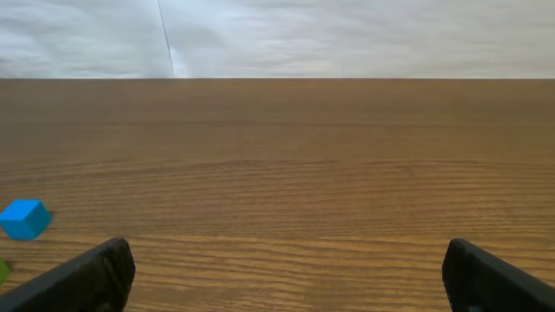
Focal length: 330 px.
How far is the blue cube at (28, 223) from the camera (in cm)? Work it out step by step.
Actual size ≈ 4.1 cm
Edges: (11, 202), (38, 235)
Size in pixels = √((38 - 11)² + (235 - 202)²) = 43 px
Depth = focal length · actual size / size in pixels = 330 · 4.1 / 43 = 31.5 cm
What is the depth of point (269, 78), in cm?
60.8
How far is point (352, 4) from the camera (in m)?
0.530
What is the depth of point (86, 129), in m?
0.469
